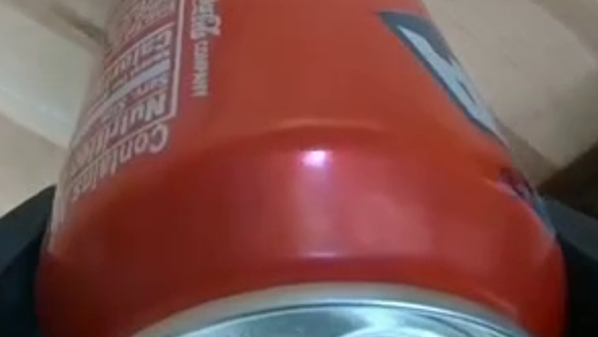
Can you tell me which is farther away, the point at (345, 27) or the point at (11, 135)? Reply in plain English.
=> Looks like the point at (11, 135).
How far into the scene is the point at (390, 133), counting from the camera? Reply in plain English.
=> Close to 7.2 centimetres.
depth of the point at (513, 113)
Reply in plain English.
=> Roughly 21.2 centimetres.
Find the real distance, not the image one, between the point at (345, 27) and the point at (417, 160). Reply in plain English.
=> About 2.5 centimetres apart.
Along the viewing direction, how far away is the point at (417, 160)? Reply in plain English.
=> The depth is 7.1 centimetres.
